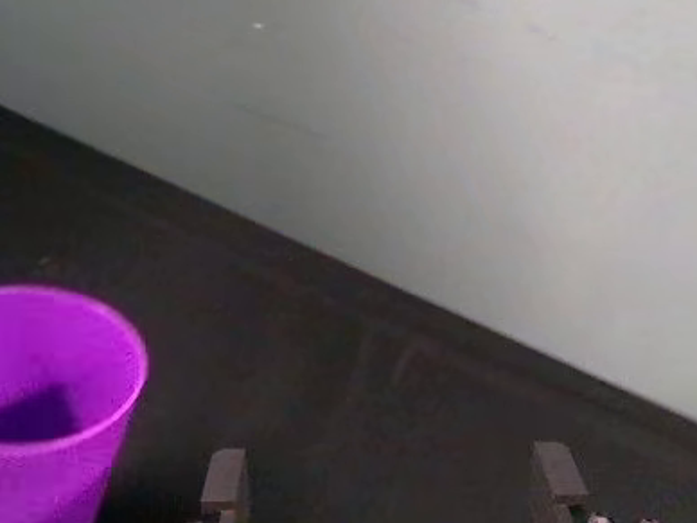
Prompt: Along the camera's depth axis, how much farther is the spot at (573,333) than the spot at (696,78)?
Response: 0.13 metres

Prompt: Tell me the distance between the camera and the spot at (462,507).
Response: 0.33 metres

Prompt: Is the distance from the camera to the spot at (263,478) smaller than the distance from the camera to the spot at (575,218)? Return a boolean.
Response: true

Prompt: Tell me the distance between the camera and the spot at (187,20).
Response: 0.73 metres

Prompt: So how far away from us is the spot at (550,186) in this picture?
Response: 0.67 metres

Prompt: Could you tell me how far apart the spot at (696,78) and the spot at (462,507) really are?
Response: 0.45 metres

Prompt: what is distance between the spot at (573,333) and the spot at (550,186)
Response: 0.16 metres

